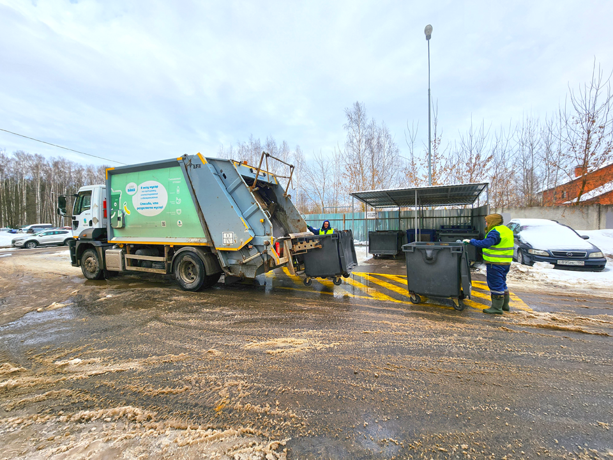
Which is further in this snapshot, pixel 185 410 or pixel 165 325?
pixel 165 325

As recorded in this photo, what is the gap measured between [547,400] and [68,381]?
437 centimetres

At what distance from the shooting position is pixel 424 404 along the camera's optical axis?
2.28m

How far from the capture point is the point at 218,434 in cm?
195

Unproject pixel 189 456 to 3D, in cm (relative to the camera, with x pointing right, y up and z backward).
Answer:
(-76, -147, -177)

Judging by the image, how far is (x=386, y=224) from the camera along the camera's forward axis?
1538cm

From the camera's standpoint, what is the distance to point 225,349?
10.8 ft

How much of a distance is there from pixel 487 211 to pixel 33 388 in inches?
488

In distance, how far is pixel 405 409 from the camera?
2211mm

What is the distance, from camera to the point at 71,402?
234cm

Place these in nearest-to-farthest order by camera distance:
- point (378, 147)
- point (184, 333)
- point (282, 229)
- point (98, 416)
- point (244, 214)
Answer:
point (98, 416), point (184, 333), point (244, 214), point (282, 229), point (378, 147)

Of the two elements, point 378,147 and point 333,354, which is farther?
point 378,147

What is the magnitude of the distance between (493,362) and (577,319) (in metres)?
2.45

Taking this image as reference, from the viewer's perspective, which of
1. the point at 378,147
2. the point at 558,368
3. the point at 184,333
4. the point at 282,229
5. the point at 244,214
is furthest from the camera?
the point at 378,147

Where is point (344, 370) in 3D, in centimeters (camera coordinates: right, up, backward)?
(39, -143, -279)

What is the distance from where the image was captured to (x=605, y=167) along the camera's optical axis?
1499cm

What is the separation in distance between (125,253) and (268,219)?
4.17 metres

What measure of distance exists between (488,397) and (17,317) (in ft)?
22.4

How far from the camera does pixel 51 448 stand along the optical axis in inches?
72.4

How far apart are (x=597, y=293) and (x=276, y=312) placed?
6.58m

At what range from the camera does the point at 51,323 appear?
4277 millimetres

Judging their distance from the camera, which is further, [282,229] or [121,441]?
[282,229]

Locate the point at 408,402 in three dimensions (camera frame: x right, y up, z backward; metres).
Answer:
(0.86, -1.45, -2.29)
